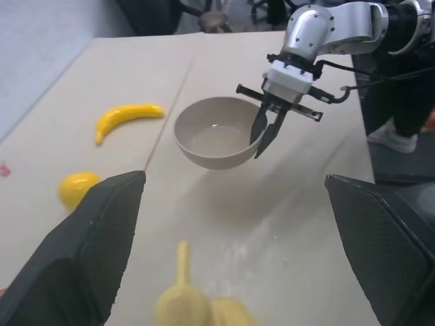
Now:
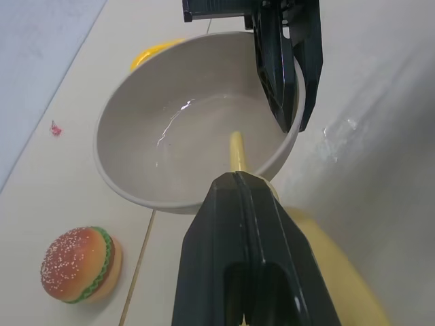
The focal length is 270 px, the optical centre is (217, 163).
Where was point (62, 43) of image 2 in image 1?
[26, 83]
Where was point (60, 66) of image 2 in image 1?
[19, 105]
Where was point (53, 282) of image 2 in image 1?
out of view
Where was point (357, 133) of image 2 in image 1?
[292, 213]
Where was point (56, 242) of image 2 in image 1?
out of view
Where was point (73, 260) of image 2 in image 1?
out of view
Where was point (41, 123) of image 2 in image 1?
out of view
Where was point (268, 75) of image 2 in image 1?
moved
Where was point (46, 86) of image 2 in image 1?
out of view
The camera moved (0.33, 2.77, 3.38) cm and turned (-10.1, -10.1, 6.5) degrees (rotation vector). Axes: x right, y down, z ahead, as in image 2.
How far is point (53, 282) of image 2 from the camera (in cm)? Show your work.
In image 1: out of view, so can't triangulate
Depth ≈ 30.1 cm
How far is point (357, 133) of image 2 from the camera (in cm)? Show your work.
In image 1: (292, 213)
Lens distortion: small
Without the rotation = (292, 213) rotated by (10.1, 10.1, -6.5) degrees = (348, 155)
Disparity in y = 155 - 133 = 22 px
Pixels from centre = 155 - 163 = -8 px
Depth = (focal length × move down - pixels from centre × move ahead) / disparity = (270 × 2.77 - (-8) × 3.38) / 22 = (747.9 - (-27.04)) / 22 = 774.94 / 22 = 35.2 cm
